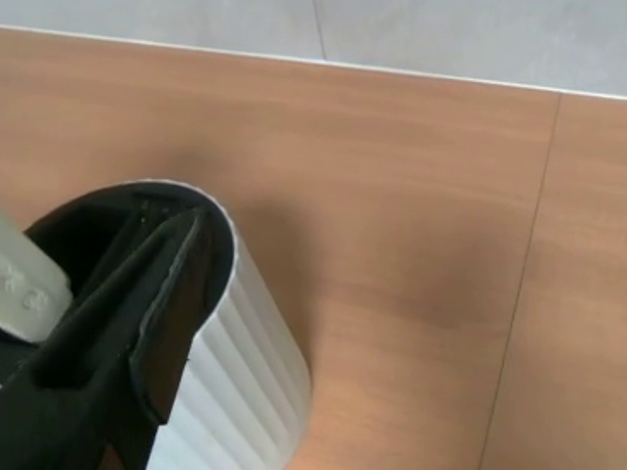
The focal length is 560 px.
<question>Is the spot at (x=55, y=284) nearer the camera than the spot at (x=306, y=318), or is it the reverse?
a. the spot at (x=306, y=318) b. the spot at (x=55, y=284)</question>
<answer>b.</answer>
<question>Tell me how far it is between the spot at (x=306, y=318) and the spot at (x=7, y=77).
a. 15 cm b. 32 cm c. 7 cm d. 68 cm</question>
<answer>d.</answer>
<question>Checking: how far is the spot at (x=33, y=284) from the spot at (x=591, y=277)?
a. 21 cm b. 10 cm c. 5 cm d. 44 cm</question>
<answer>d.</answer>
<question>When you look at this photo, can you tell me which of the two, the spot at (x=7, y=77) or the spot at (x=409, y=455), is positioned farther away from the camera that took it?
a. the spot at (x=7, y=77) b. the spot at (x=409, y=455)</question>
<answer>a.</answer>
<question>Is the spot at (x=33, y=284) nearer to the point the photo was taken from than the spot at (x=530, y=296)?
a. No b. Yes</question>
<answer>b.</answer>
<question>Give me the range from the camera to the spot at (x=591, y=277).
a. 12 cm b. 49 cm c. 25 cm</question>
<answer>b.</answer>
